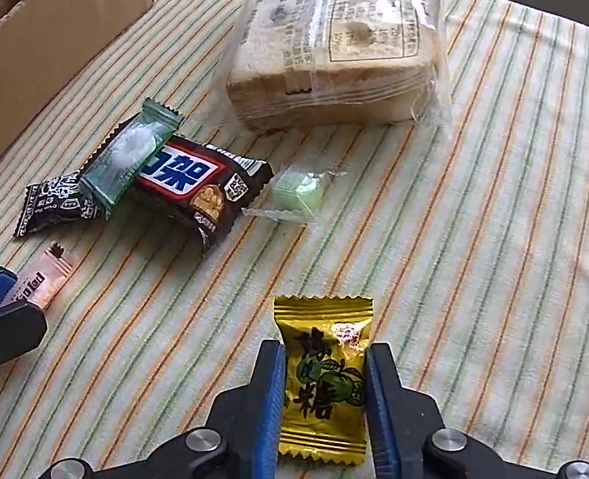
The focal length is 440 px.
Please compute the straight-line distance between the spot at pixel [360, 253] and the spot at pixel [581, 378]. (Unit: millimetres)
85
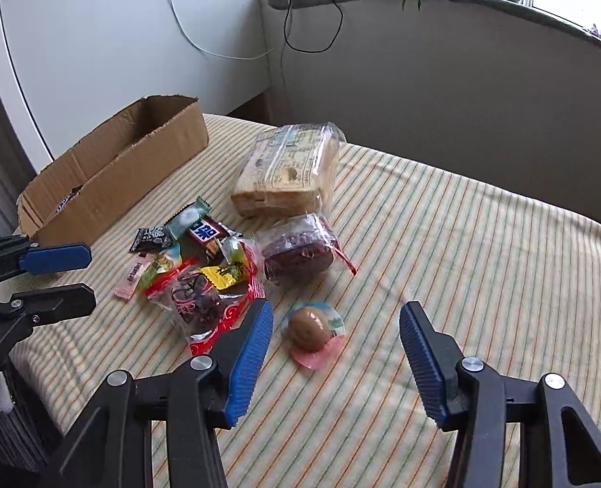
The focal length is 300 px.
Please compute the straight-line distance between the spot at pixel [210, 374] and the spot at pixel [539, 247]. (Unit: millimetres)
269
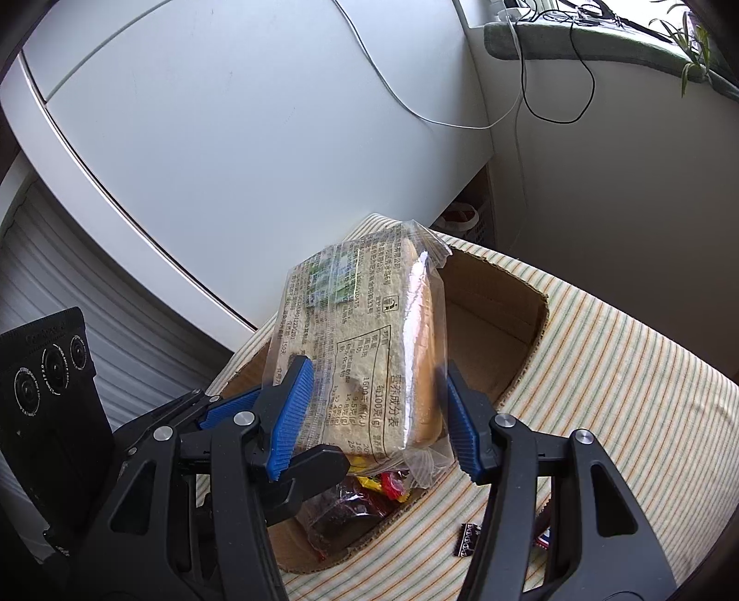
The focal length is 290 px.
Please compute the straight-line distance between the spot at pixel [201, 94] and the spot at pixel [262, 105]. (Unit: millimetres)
71
